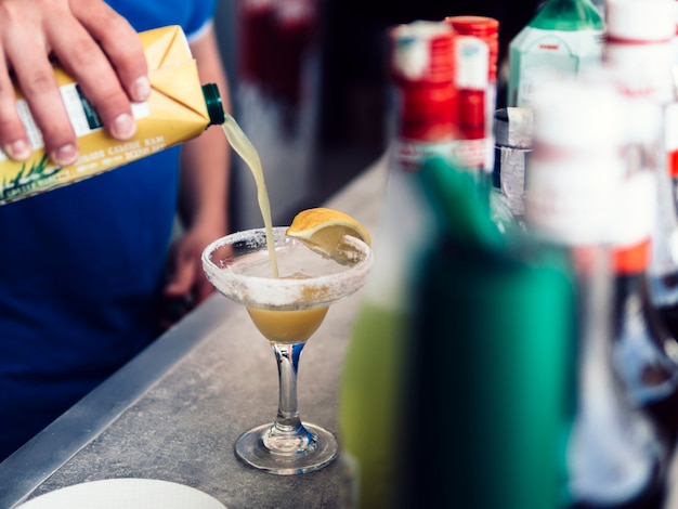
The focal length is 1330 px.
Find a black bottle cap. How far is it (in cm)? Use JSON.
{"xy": [213, 104], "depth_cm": 90.7}
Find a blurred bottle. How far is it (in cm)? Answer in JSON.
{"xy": [493, 56], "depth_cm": 76.8}
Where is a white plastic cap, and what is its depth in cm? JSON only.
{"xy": [577, 116], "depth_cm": 57.0}
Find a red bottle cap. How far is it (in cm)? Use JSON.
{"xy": [425, 79], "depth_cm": 60.0}
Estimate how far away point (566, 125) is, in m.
0.572
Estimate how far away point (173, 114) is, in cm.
88.6
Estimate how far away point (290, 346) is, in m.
0.892
